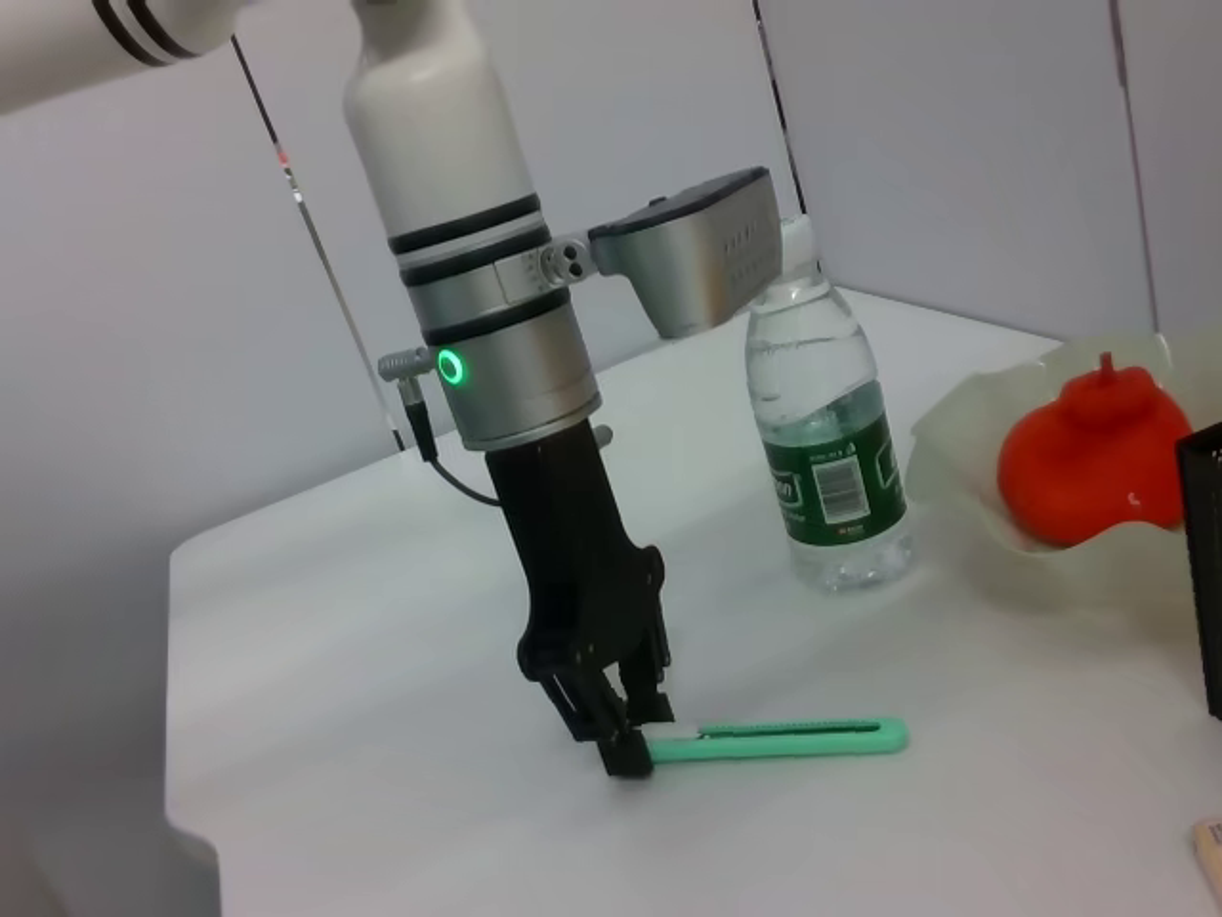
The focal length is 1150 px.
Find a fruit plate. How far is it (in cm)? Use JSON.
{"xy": [1135, 562], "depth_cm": 45.7}
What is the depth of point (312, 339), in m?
0.931
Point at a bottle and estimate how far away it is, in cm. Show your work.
Location: (812, 371)
Opposite edges: (757, 418), (882, 390)
Span in pixels = √((882 − 757)² + (418 − 390)²) = 128 px
True span ≈ 5.9 cm
Distance = focal length × true span / span in pixels = 1150 × 5.9 / 128 = 53.0 cm
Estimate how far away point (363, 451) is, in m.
0.970
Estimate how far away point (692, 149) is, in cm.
98.4
